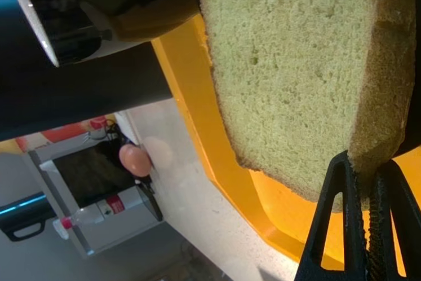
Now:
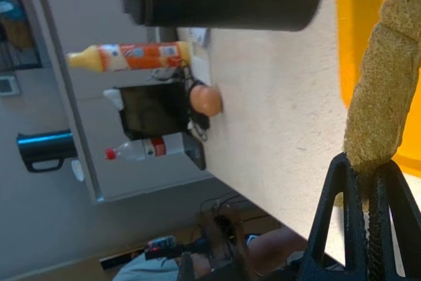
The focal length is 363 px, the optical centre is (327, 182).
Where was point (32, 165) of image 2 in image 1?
[14, 233]
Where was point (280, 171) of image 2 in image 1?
[210, 230]
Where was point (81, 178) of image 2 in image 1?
[66, 236]
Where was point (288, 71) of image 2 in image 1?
[179, 136]
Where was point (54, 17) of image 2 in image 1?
out of view
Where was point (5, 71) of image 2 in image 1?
out of view
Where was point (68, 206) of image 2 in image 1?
[62, 264]
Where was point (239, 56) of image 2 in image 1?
[144, 118]
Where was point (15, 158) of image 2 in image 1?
out of view
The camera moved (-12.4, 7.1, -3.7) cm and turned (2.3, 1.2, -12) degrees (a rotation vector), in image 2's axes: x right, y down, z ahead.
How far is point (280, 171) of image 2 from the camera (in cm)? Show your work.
Same point in image 1: (210, 230)
Lens distortion: small
Corrected for the turn = (210, 230) rotated by (-2.3, -1.2, 12) degrees = (192, 219)
Shift in x = 192 - 280 = -88 px
Pixels from centre = 192 - 327 = -135 px
Depth = (focal length * move right - pixels from centre * move ahead) / shift = (363 * (-12.4) - (-135) * (-3.7)) / (-88) = (-4501.2 - 499.5) / (-88) = -5000.7 / (-88) = 56.8 cm
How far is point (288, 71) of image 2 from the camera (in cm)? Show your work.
Same point in image 1: (179, 136)
Lens distortion: small
Corrected for the turn = (179, 136) rotated by (-2.3, -1.2, 12) degrees = (182, 120)
Shift in x = 182 - 288 = -106 px
Pixels from centre = 182 - 327 = -145 px
Depth = (focal length * move right - pixels from centre * move ahead) / shift = (363 * (-12.4) - (-145) * (-3.7)) / (-106) = (-4501.2 - 536.5) / (-106) = -5037.7 / (-106) = 47.5 cm
